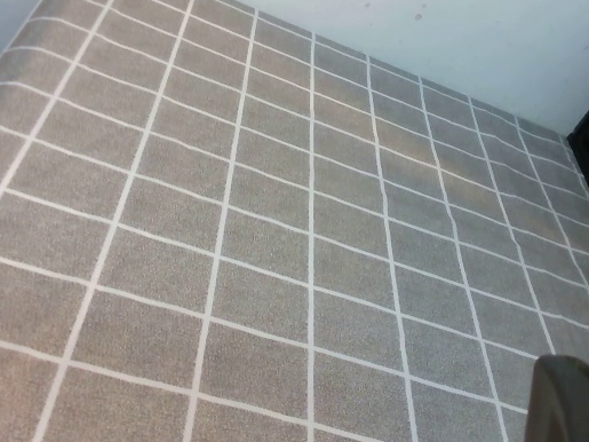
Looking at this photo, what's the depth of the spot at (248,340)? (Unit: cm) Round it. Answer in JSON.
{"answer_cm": 31}
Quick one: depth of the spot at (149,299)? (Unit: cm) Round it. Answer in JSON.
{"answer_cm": 30}
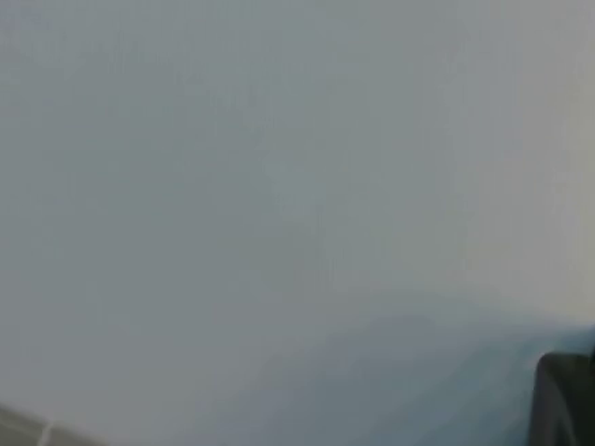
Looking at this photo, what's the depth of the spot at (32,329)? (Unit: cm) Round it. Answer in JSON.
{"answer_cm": 59}
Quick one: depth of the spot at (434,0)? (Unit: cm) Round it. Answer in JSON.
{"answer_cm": 52}
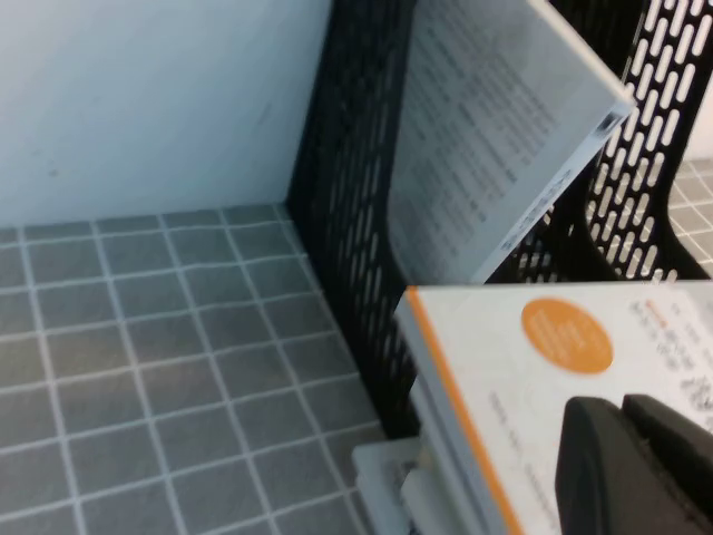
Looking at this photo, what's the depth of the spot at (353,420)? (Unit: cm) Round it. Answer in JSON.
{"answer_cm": 47}
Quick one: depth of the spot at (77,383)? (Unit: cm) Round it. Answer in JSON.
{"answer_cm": 44}
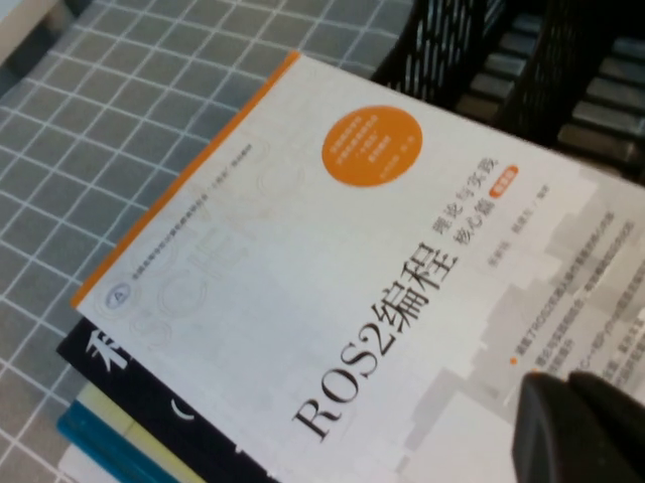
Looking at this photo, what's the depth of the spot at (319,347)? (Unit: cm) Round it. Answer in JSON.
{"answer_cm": 27}
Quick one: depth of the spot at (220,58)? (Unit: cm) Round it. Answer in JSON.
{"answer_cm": 57}
